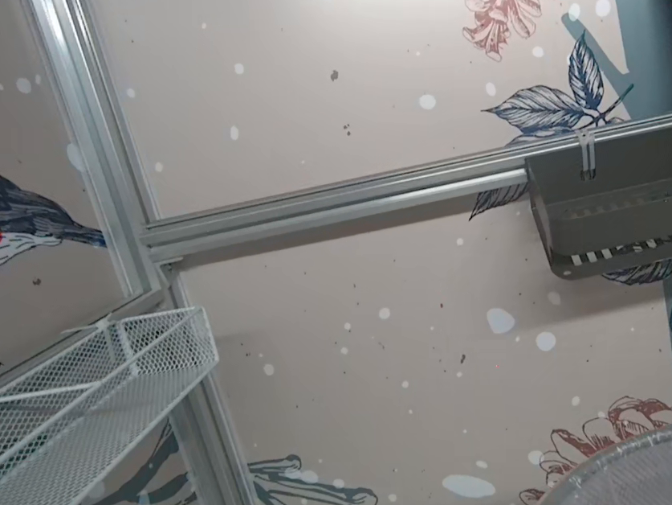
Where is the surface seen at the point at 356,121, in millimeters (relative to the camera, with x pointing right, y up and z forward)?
(26, 132, 600)

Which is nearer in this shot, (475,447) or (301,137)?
(301,137)

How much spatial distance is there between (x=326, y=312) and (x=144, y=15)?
1.099 ft

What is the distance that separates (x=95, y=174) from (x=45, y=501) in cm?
32.1

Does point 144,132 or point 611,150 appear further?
point 144,132

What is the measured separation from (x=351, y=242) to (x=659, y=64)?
391mm

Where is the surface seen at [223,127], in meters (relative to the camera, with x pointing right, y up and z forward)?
(-0.107, 0.123, 0.625)

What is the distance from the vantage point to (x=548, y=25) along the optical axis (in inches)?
21.19

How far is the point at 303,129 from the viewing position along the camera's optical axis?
2.005 feet

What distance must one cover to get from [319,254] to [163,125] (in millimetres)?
198

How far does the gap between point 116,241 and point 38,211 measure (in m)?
0.08

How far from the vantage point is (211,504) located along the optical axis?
697 mm

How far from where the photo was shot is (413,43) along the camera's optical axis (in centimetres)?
57.1

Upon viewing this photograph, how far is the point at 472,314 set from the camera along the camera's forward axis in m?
0.62

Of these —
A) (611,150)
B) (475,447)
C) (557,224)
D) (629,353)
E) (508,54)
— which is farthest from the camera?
(475,447)

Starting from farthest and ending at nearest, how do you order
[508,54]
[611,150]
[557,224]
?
[508,54], [611,150], [557,224]

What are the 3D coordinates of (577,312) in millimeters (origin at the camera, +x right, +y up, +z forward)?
(284, -68, 596)

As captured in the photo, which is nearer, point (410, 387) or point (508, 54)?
point (508, 54)

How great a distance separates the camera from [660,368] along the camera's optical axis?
58.8cm

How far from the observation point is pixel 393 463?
683 millimetres

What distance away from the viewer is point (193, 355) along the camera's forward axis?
547 mm

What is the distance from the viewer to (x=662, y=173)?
493mm

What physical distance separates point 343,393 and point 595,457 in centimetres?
40.1
